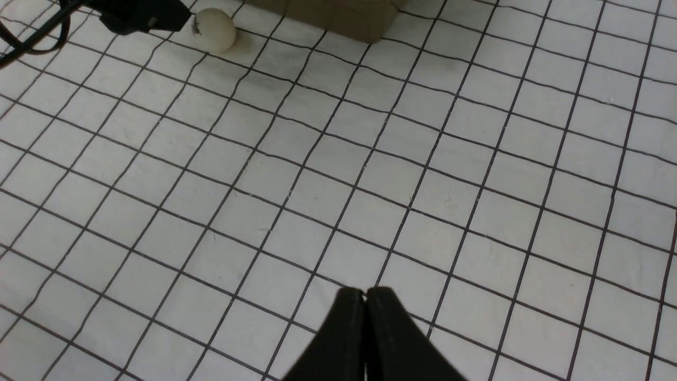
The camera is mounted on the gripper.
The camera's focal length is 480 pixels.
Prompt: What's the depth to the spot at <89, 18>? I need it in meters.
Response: 0.500 meters

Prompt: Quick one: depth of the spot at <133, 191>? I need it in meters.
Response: 0.410 meters

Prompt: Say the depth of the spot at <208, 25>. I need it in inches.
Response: 17.5 inches

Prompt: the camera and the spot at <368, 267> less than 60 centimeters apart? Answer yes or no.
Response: yes

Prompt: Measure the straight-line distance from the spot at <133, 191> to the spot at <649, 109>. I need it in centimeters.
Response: 44.8 centimeters

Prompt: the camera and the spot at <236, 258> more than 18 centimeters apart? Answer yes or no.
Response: yes

